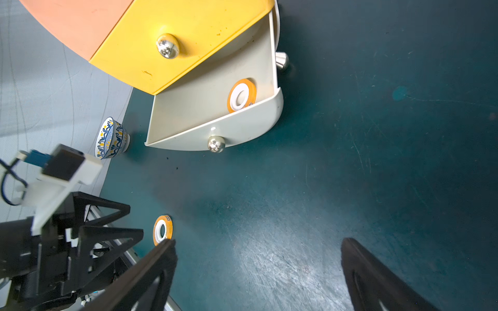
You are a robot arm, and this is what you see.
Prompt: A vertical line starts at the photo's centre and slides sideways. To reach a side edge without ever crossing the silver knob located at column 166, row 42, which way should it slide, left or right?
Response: right

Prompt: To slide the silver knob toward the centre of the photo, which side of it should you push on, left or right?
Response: left

